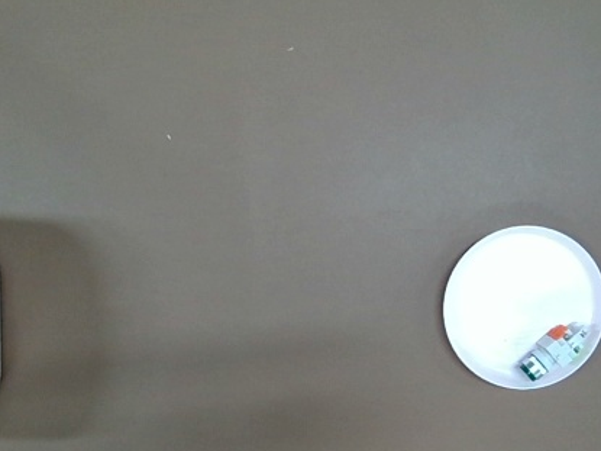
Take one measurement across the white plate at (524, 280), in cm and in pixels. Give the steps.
Actual size ~ 18.4 cm
Edge pixels: (524, 226), (524, 389)
Size in pixels = 389 - 226 = 163 px
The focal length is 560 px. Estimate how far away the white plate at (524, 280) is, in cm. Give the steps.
Depth = focal length * actual size / size in pixels = 560 * 18.4 / 163 = 63.2 cm
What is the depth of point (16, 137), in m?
0.630
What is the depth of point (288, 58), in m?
0.621
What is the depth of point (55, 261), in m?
0.643
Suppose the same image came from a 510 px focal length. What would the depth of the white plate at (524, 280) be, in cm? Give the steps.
Depth = focal length * actual size / size in pixels = 510 * 18.4 / 163 = 57.6 cm
